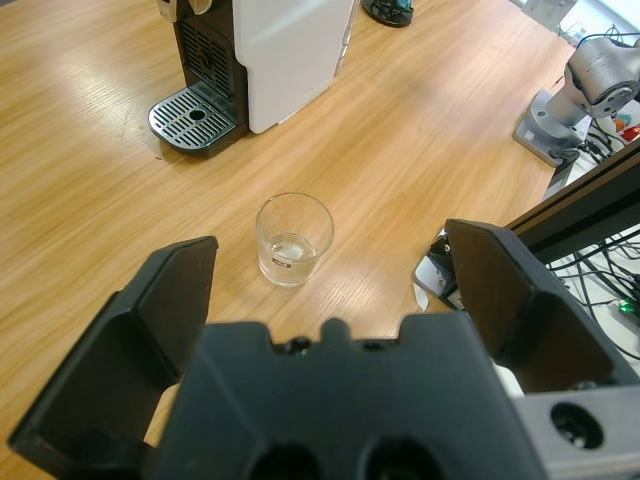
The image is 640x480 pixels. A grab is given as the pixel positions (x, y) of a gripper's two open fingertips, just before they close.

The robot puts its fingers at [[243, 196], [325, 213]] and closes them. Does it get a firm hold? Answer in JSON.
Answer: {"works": false, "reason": "slips"}

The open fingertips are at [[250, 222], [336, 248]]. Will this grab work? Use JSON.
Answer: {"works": true}

